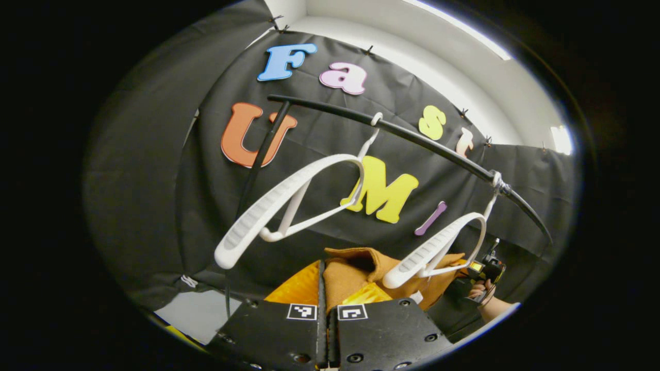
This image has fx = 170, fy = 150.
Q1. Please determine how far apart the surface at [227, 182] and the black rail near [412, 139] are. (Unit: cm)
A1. The black rail near [412, 139] lies at a distance from the surface at [227, 182] of about 62.9 centimeters.

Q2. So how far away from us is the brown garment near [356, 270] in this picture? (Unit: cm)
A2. The z-distance from the camera to the brown garment near [356, 270] is 11.3 centimeters.

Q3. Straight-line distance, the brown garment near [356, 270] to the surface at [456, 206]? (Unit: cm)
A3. The distance from the brown garment near [356, 270] to the surface at [456, 206] is 91.9 centimeters.

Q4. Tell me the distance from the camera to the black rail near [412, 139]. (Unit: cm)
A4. From the lens, the black rail near [412, 139] is about 19.1 centimeters away.

